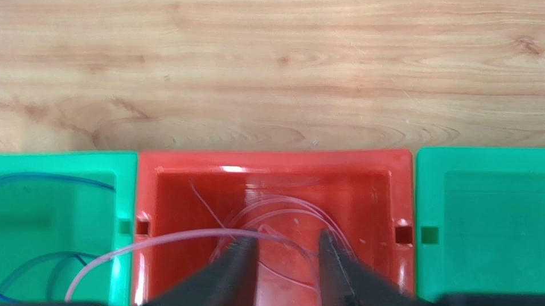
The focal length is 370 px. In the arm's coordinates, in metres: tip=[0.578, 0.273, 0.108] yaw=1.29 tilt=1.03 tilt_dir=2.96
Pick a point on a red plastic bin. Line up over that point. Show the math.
Red plastic bin: at (356, 182)
Spot straight below the gripper: (307, 242)
Error right in the image ≈ 0.029 m
Error up in the image ≈ 0.026 m
Image right, in the arm's axes = (cos(yaw), sin(yaw)) = (cos(1.29), sin(1.29)) = (0.277, 0.961)
Image up, in the arm's axes = (-sin(yaw), cos(yaw)) = (-0.961, 0.277)
Move = error right × image right + error up × image up = 0.029 × (0.277, 0.961) + 0.026 × (-0.961, 0.277) = (-0.017, 0.035) m
New position = tip + move = (0.578, 0.273) + (-0.017, 0.035) = (0.561, 0.308) m
Length of the move = √((-0.017)² + 0.035²) = 0.039 m
Lined up before the move (within 0.02 m)? 0.039 ≥ 0.02, so no
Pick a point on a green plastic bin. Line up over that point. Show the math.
Green plastic bin: at (42, 216)
Spot straight below the gripper: (307, 242)
Error right in the image ≈ -0.176 m
Error up in the image ≈ 0.018 m
Image right, in the arm's axes = (cos(yaw), sin(yaw)) = (cos(1.29), sin(1.29)) = (0.277, 0.961)
Image up, in the arm's axes = (-sin(yaw), cos(yaw)) = (-0.961, 0.277)
Move = error right × image right + error up × image up = -0.176 × (0.277, 0.961) + 0.018 × (-0.961, 0.277) = (-0.066, -0.164) m
New position = tip + move = (0.578, 0.273) + (-0.066, -0.164) = (0.512, 0.109) m
Length of the move = √((-0.066)² + (-0.164)²) = 0.177 m
Lined up before the move (within 0.02 m)? 0.177 ≥ 0.02, so no
